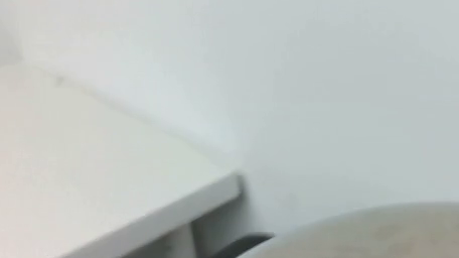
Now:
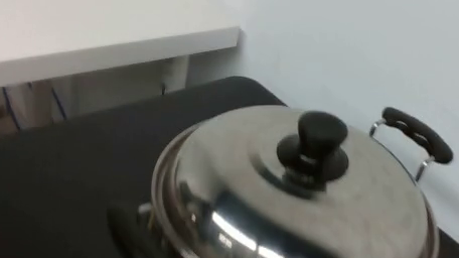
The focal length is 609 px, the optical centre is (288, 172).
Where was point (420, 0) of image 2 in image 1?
[445, 86]
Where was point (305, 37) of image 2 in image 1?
[314, 167]
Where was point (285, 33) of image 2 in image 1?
[289, 167]
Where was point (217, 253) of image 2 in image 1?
out of view
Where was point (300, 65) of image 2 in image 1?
[318, 201]
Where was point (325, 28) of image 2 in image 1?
[334, 151]
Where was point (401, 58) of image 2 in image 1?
[445, 170]
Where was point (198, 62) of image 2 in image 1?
[208, 220]
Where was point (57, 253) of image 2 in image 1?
out of view
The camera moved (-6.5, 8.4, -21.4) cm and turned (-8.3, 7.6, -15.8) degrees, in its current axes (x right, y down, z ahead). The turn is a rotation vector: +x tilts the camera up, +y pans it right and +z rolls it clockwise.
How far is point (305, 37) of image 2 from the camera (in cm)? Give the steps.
Match in image 1: (314, 167)
Lens distortion: small
Without the rotation = (314, 167) rotated by (8.3, -7.6, 15.8) degrees = (246, 75)
Disparity in x = 246 - 305 = -59 px
Pixels from centre = 246 - 288 = -42 px
Depth = (focal length * move right - pixels from centre * move ahead) / disparity = (609 * (-6.5) - (-42) * (-21.4)) / (-59) = (-3958.5 - 898.8) / (-59) = -4857.3 / (-59) = 82.3 cm
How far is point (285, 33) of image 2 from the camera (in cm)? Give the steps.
Match in image 1: (289, 167)
Lens distortion: small
Without the rotation = (289, 167) rotated by (8.3, -7.6, 15.8) degrees = (222, 68)
Disparity in x = 222 - 285 = -63 px
Pixels from centre = 222 - 288 = -66 px
Depth = (focal length * move right - pixels from centre * move ahead) / disparity = (609 * (-6.5) - (-66) * (-21.4)) / (-63) = (-3958.5 - 1412.4) / (-63) = -5370.9 / (-63) = 85.3 cm
